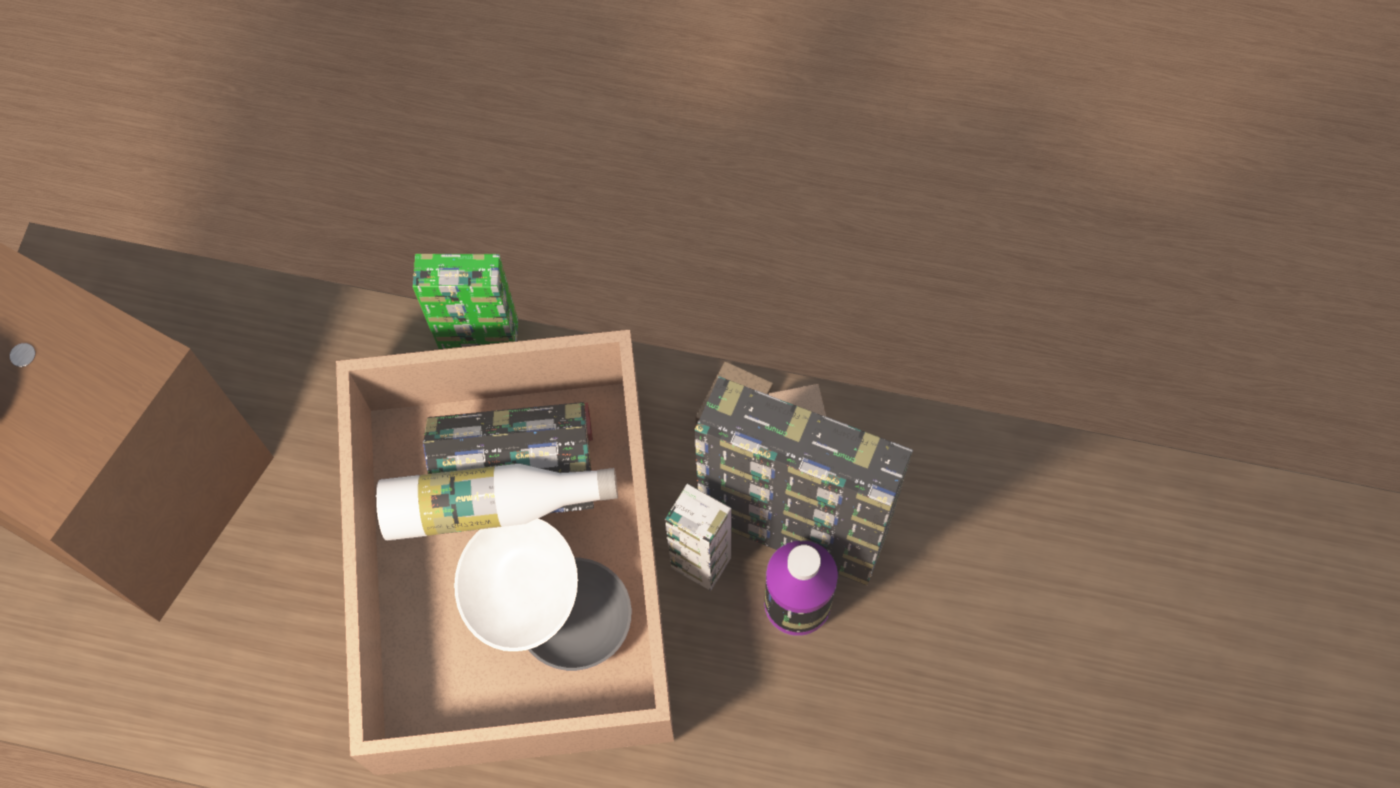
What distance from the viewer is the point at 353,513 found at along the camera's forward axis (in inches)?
66.24

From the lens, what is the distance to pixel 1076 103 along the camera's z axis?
2.844 metres

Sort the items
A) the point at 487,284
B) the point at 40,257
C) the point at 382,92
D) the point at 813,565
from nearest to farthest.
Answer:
the point at 813,565 → the point at 487,284 → the point at 40,257 → the point at 382,92

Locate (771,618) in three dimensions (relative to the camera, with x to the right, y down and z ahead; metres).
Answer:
(0.073, 0.228, 1.743)

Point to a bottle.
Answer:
(483, 498)

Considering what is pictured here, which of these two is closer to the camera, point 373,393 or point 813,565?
point 813,565

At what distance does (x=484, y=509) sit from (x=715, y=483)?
8.88 inches

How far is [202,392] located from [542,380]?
0.366 metres

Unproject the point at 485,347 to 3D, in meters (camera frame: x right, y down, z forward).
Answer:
(-0.218, -0.047, 1.743)

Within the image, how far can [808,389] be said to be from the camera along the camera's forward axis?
1809mm

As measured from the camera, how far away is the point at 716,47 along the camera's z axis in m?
2.894

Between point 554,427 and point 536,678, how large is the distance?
259 mm

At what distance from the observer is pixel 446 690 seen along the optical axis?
1.736 m

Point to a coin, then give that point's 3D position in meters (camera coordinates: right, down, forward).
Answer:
(22, 355), at (-0.611, -0.035, 1.545)

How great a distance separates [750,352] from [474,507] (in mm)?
1090

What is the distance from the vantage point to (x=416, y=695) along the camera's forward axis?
1.735 metres

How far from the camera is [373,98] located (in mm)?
2869

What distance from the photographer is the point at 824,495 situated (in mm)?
1557

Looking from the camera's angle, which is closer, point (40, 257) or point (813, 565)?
point (813, 565)
